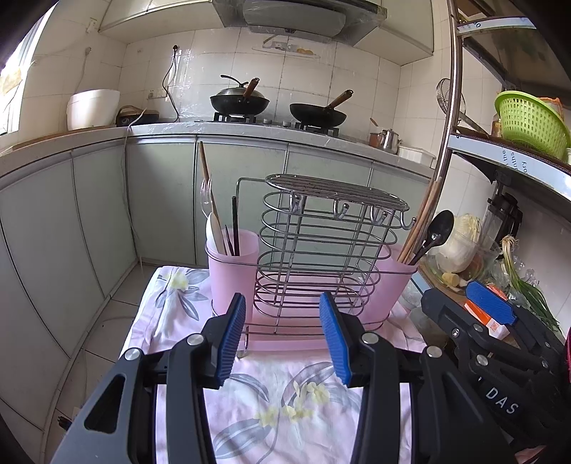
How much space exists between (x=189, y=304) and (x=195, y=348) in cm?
29.9

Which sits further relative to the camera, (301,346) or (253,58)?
(253,58)

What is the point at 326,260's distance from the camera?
1.124m

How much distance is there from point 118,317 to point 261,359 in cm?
85.9

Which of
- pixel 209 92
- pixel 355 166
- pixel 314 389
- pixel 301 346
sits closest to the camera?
pixel 314 389

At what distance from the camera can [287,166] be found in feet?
2.900

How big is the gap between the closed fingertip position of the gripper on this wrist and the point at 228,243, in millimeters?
119

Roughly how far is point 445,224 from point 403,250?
0.069 metres

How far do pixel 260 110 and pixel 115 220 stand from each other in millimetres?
909

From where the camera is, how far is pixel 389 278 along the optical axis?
26.8 centimetres

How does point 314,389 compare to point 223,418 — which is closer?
point 223,418

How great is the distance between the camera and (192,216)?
0.959m

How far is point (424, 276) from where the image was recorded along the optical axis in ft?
1.630

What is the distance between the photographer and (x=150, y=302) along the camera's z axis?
310mm

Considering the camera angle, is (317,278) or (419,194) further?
(419,194)

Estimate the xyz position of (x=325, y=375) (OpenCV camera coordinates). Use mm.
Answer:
(58, 186, 264)

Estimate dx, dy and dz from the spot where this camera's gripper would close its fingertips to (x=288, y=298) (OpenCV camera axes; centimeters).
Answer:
(0.7, 5.4, 21.6)

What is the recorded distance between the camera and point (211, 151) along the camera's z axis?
2.710 feet

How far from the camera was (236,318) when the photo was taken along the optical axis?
0.100 meters

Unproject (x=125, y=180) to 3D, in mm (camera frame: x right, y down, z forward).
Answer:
(-763, -300, 821)

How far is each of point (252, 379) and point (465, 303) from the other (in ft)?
1.557

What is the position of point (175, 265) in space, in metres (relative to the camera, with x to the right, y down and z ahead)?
(-0.587, 0.125, 1.087)

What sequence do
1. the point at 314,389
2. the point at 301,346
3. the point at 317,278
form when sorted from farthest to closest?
the point at 317,278
the point at 301,346
the point at 314,389

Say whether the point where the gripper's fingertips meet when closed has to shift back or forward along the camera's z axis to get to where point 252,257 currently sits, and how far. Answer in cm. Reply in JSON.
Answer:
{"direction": "forward", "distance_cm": 10.0}

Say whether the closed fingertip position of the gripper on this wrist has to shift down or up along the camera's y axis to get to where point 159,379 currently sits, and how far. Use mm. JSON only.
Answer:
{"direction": "down", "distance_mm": 17}

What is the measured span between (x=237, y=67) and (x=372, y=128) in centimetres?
100.0

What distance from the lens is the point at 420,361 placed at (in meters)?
0.066
